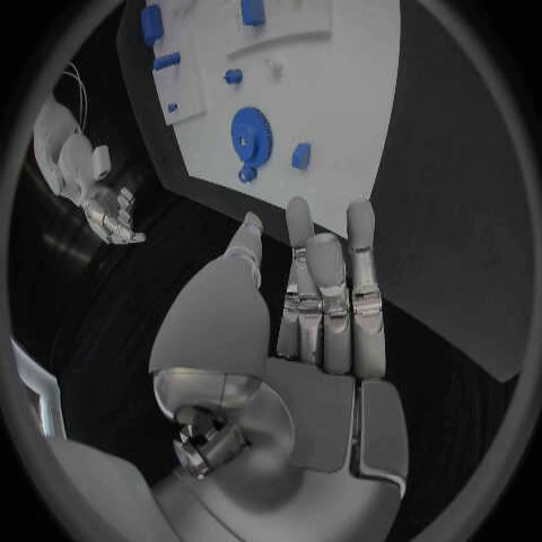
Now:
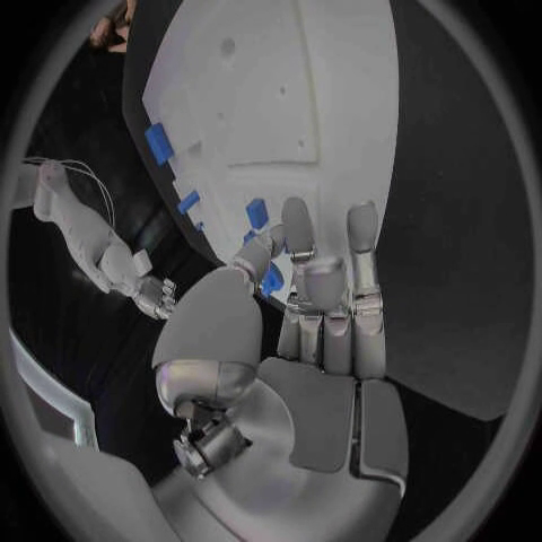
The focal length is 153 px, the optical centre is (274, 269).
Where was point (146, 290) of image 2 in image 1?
[99, 199]
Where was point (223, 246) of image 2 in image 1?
[196, 141]
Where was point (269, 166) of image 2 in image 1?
out of view
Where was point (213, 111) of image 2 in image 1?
out of view
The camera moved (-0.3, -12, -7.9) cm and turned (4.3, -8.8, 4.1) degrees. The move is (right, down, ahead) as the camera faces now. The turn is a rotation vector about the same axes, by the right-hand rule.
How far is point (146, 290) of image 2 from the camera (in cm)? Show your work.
Same point in image 1: (99, 199)
Lens distortion: too large to triangulate
Depth by eye: about 31.3 cm
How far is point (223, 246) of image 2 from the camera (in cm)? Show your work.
Same point in image 1: (196, 141)
Lens distortion: too large to triangulate
Depth by eye: about 33.8 cm
